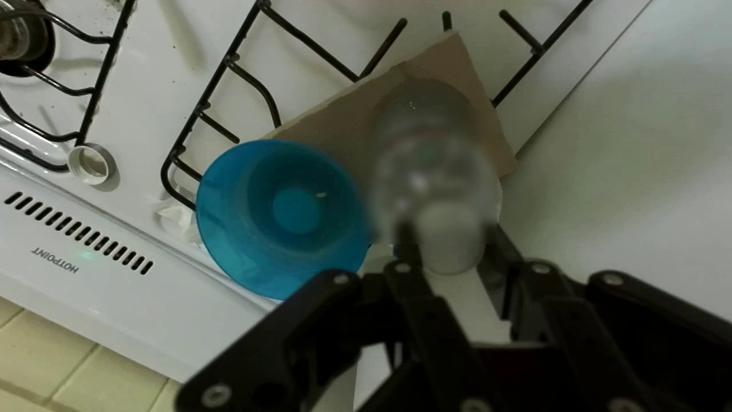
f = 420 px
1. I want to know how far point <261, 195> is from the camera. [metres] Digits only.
0.321
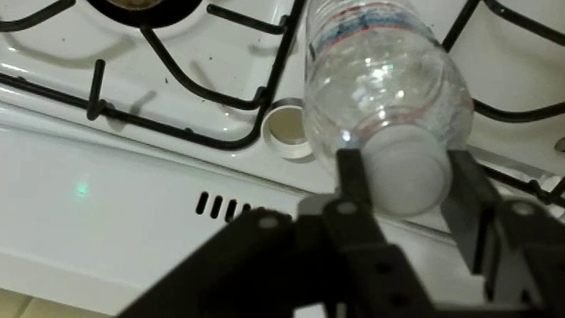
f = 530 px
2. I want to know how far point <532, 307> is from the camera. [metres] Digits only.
0.094
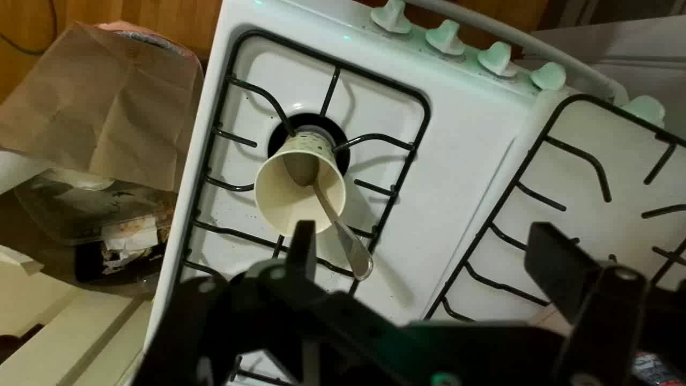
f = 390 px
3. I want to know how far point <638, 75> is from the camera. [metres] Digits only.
0.720
